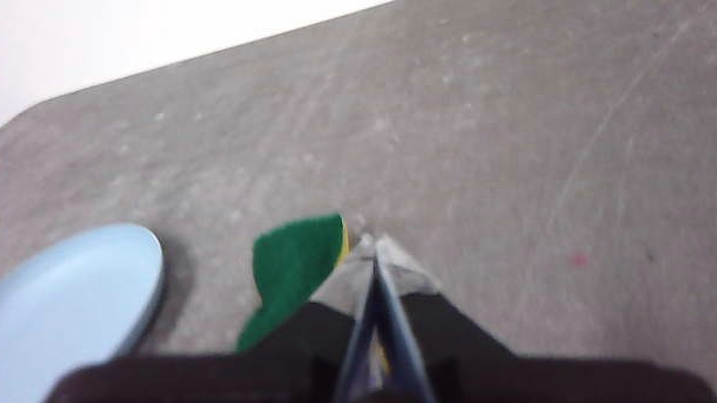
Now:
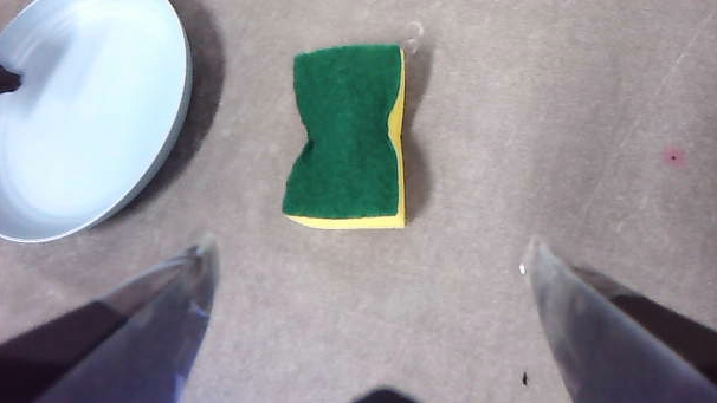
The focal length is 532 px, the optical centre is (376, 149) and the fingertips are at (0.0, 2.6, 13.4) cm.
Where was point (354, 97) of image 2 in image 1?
[303, 253]
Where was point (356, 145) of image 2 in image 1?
[304, 287]
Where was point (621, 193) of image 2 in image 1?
[543, 296]
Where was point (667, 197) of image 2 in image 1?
[582, 291]
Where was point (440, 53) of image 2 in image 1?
[379, 232]
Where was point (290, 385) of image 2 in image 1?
out of view
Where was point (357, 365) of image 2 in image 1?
out of view
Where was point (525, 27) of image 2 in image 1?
[442, 203]
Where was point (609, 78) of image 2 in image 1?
[512, 221]
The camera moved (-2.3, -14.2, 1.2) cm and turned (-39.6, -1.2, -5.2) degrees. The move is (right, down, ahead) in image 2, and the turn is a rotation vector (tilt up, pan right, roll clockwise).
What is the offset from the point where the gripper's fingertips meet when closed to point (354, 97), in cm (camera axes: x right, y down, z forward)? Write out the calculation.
Same point in image 1: (303, 253)
Lens distortion: small
Without the rotation = (303, 253) rotated by (39.6, 1.2, 5.2) degrees = (315, -148)
Parallax in y = -148 − 97 = -245 px
Pixels from centre = -148 − 149 = -297 px
Depth = (focal length × move down − pixels from centre × move ahead) ÷ parallax = (532 × (-14.2) − (-297) × 1.2) ÷ (-245) = (-7554.4 − (-356.4)) ÷ (-245) = -7198 ÷ (-245) = 29.4 cm
Right of the camera = (x − centre x) × depth ÷ focal length = (354 − 376) × 29.4 ÷ 532 = -1.2 cm
Down from the camera = (y − centre y) × depth ÷ focal length = (97 − 149) × 29.4 ÷ 532 = -2.9 cm
From the fingertips = (right, down, depth) − fingertips = (-1.2, -2.9, 29.4) − (0.0, 2.6, 13.4) = (-1.2, -5.5, 16.0) cm
If I closed now, would that point be between the fingertips? no
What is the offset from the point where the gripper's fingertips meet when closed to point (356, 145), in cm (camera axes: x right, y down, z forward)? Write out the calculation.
Same point in image 1: (304, 287)
Lens distortion: small
Without the rotation = (304, 287) rotated by (39.6, 1.2, 5.2) degrees = (316, -107)
Parallax in y = -107 − 145 = -252 px
Pixels from centre = -107 − 149 = -256 px
Depth = (focal length × move down − pixels from centre × move ahead) ÷ parallax = (532 × (-14.2) − (-256) × 1.2) ÷ (-252) = (-7554.4 − (-307.2)) ÷ (-252) = -7247.2 ÷ (-252) = 28.8 cm
Right of the camera = (x − centre x) × depth ÷ focal length = (356 − 376) × 28.8 ÷ 532 = -1.1 cm
Down from the camera = (y − centre y) × depth ÷ focal length = (145 − 149) × 28.8 ÷ 532 = -0.2 cm
From the fingertips = (right, down, depth) − fingertips = (-1.1, -0.2, 28.8) − (0.0, 2.6, 13.4) = (-1.1, -2.8, 15.4) cm
If I closed now, would that point be between the fingertips? no
